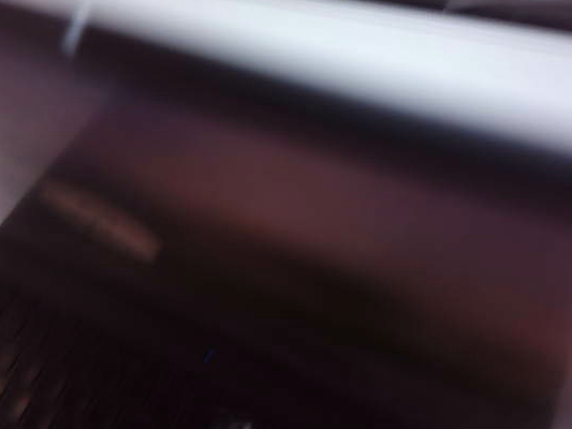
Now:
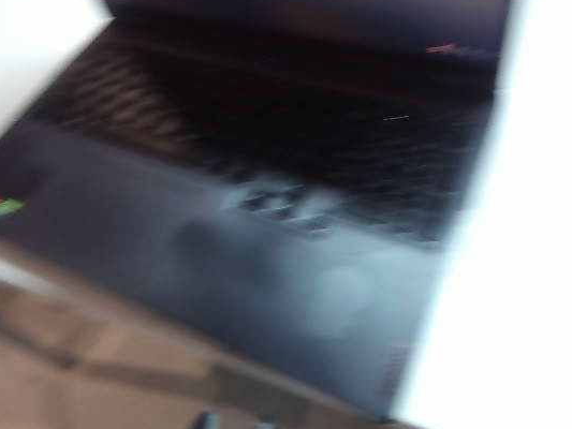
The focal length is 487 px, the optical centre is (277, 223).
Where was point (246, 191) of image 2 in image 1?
out of view
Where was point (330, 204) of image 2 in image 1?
out of view
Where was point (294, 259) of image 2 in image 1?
out of view
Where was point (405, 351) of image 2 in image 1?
out of view
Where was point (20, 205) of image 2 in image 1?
out of view
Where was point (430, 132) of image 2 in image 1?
out of view
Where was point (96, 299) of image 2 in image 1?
out of view
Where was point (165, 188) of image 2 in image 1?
out of view
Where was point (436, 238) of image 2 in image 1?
out of view
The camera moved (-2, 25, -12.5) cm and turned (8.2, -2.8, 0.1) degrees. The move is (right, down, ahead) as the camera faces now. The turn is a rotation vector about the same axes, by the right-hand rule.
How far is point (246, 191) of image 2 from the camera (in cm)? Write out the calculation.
Same point in image 1: out of view, so can't triangulate
Estimated depth ≈ 32.6 cm
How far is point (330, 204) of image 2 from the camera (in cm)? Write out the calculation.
Same point in image 1: out of view, so can't triangulate
Estimated depth ≈ 30.8 cm
